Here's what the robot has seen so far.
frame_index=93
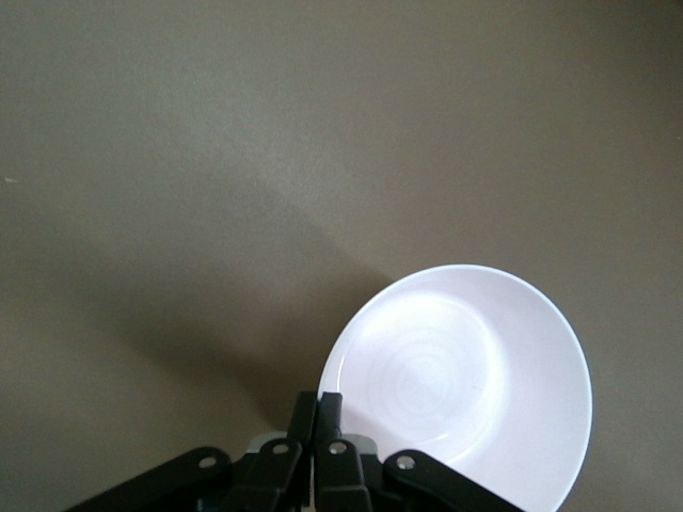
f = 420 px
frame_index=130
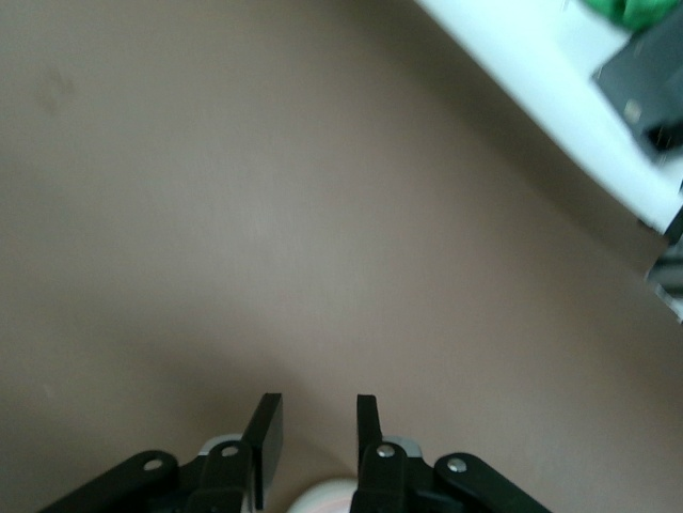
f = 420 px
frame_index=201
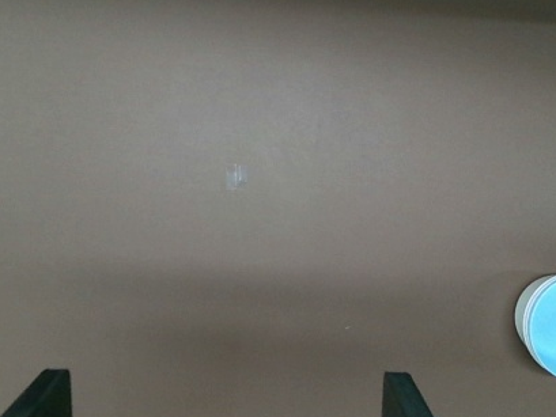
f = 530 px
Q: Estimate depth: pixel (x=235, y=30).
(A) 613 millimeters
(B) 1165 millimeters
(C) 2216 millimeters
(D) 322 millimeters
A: (A)
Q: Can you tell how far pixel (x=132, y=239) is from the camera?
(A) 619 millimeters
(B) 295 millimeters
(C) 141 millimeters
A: (A)
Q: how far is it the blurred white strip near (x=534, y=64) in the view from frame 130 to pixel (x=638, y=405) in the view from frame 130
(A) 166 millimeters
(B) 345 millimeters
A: (B)
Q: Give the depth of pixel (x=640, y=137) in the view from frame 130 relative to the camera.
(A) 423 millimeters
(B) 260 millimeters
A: (A)
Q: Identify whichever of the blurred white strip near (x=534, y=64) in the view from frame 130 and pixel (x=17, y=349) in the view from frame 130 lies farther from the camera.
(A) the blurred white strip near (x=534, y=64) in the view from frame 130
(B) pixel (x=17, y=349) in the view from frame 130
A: (A)
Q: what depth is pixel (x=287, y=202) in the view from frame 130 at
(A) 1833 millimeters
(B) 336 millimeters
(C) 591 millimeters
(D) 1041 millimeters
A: (B)
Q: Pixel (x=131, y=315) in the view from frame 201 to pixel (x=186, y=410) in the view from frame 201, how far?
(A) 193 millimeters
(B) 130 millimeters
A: (B)
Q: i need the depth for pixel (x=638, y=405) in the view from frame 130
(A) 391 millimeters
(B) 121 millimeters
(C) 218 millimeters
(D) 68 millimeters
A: (A)
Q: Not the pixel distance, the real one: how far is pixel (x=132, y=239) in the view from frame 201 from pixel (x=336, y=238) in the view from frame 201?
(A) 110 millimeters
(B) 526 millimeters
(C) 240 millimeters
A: (C)
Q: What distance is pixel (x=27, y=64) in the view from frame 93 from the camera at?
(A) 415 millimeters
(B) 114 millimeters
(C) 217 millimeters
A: (C)
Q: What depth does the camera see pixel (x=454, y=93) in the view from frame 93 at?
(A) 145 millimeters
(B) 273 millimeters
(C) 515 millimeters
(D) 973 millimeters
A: (B)
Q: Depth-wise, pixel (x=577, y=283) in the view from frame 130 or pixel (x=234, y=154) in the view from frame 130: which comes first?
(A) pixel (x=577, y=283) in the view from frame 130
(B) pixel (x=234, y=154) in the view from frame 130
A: (B)
